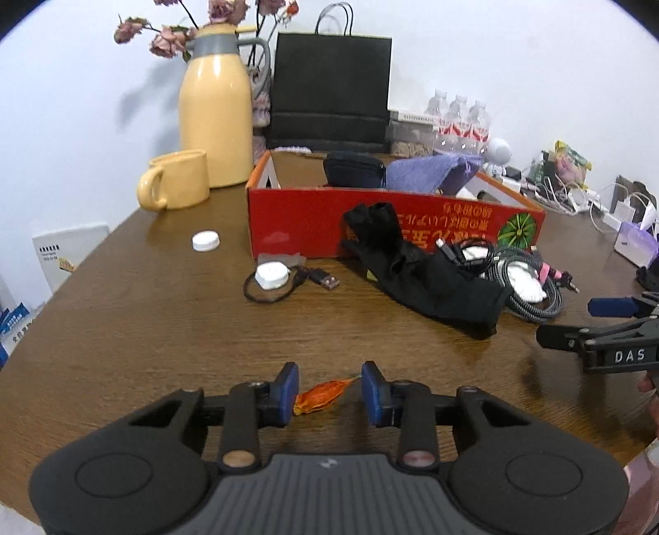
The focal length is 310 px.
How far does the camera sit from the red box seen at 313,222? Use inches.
10.6
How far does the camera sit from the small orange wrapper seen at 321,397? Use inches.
6.1
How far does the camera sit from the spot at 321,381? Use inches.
7.0
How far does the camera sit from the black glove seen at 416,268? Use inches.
9.9
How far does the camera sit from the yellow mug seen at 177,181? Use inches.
15.4
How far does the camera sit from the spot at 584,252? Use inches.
15.6
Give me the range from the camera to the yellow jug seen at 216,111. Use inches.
16.6
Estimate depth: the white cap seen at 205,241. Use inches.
11.9
